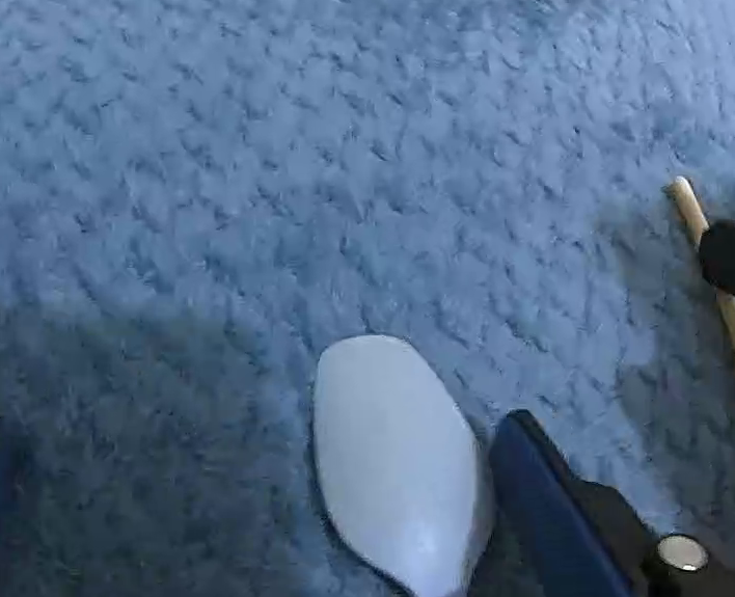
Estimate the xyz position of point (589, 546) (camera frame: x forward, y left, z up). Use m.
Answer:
(0.084, -0.033, -0.035)

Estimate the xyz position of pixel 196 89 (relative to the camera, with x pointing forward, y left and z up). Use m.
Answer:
(0.165, 0.046, 0.057)

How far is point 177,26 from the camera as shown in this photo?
0.179 m

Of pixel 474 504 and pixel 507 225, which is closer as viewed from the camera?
pixel 474 504

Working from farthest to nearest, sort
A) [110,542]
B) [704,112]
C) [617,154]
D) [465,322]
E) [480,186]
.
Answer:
[704,112], [617,154], [480,186], [465,322], [110,542]

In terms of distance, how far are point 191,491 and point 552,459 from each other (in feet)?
0.210

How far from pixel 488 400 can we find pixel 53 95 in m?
0.136

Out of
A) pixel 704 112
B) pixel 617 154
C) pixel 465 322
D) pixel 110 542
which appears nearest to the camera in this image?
pixel 110 542

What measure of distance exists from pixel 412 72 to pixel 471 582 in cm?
14.4

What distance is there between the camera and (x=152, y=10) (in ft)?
0.596

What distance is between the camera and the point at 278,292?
137 millimetres

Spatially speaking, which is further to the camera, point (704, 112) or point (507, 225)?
point (704, 112)

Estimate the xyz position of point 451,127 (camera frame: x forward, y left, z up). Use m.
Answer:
(0.178, -0.025, 0.048)

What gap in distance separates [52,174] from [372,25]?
11.5cm

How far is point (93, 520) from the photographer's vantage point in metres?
0.103

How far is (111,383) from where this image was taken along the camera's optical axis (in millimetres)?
117

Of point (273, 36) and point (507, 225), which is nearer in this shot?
point (507, 225)

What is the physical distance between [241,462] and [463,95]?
12.8 centimetres

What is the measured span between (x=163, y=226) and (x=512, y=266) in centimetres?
8.3

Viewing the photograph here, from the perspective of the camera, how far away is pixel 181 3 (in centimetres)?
18.7

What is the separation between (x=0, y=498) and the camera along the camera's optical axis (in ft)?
0.309

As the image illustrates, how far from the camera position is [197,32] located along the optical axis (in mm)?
179

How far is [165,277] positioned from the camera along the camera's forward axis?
132 millimetres
